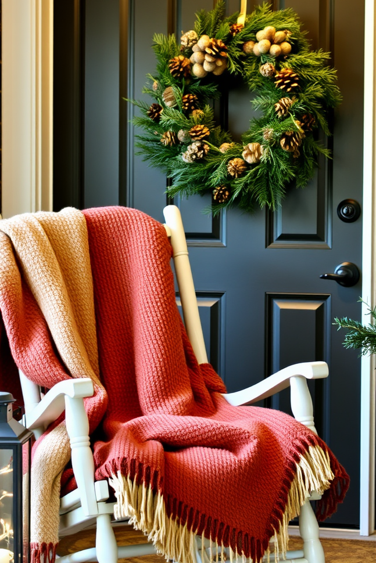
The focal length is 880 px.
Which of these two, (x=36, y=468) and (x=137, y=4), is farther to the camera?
(x=137, y=4)

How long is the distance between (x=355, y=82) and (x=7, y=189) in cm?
118

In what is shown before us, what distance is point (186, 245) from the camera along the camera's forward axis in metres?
2.76

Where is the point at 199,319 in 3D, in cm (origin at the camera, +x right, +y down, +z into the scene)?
(3, 11, 244)

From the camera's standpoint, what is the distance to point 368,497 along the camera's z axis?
2.79m

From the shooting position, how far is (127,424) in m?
2.01

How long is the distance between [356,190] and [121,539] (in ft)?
4.38

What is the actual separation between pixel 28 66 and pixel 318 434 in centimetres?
154

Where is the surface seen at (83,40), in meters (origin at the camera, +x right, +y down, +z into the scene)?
(-0.35, -0.81, 2.97)

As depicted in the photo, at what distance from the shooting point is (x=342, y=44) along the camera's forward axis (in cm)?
279

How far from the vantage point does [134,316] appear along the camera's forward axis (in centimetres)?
228

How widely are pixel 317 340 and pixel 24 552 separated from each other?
125 cm

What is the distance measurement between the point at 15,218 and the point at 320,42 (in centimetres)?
118

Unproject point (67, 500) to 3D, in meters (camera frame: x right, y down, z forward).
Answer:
(-0.27, 0.48, 1.93)

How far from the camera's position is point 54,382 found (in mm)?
2043

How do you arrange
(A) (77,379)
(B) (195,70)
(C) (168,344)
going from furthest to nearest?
1. (B) (195,70)
2. (C) (168,344)
3. (A) (77,379)

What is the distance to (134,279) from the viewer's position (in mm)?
2306

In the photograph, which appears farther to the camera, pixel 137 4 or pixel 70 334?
pixel 137 4

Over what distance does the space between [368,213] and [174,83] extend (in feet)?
2.43

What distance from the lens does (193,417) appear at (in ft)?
6.68

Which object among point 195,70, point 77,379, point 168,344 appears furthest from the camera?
point 195,70

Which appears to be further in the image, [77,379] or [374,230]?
[374,230]

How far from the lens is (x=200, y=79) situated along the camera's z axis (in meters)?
2.78
